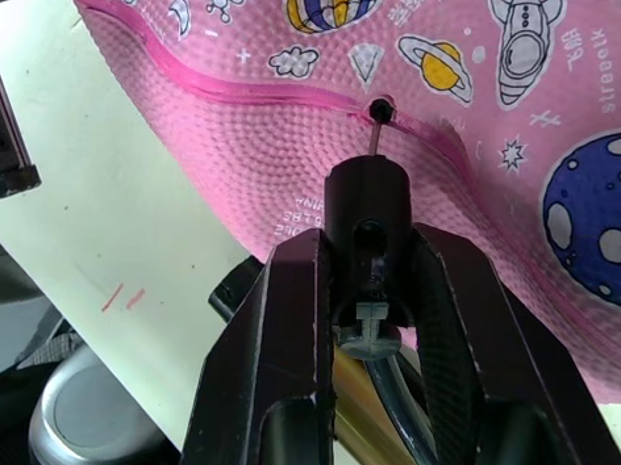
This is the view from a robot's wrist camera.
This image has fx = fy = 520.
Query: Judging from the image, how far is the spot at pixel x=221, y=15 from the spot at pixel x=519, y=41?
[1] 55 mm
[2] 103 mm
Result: 1
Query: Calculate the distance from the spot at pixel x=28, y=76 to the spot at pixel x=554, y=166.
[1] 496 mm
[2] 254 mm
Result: 2
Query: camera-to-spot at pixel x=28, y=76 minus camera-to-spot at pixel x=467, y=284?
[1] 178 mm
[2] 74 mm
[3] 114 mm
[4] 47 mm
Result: 1
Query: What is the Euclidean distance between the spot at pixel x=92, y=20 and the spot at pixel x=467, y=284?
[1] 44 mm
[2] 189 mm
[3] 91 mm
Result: 3
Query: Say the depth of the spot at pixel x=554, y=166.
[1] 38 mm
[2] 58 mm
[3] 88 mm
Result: 3
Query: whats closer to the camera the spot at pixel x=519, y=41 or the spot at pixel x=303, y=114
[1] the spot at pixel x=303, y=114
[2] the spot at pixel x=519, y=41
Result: 2
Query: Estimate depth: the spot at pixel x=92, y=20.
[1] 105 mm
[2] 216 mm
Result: 1
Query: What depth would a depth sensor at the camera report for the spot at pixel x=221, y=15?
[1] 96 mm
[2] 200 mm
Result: 1
